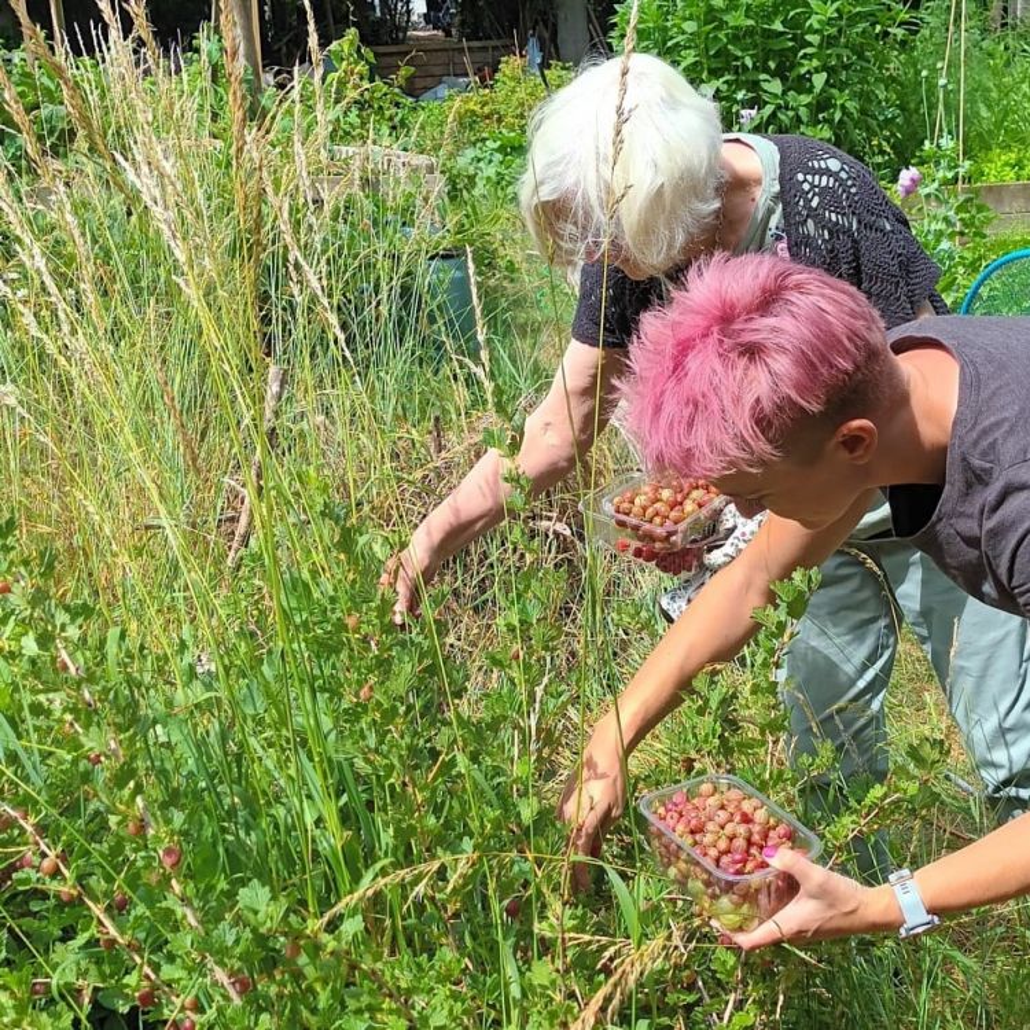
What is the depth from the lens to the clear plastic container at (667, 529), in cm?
229.5
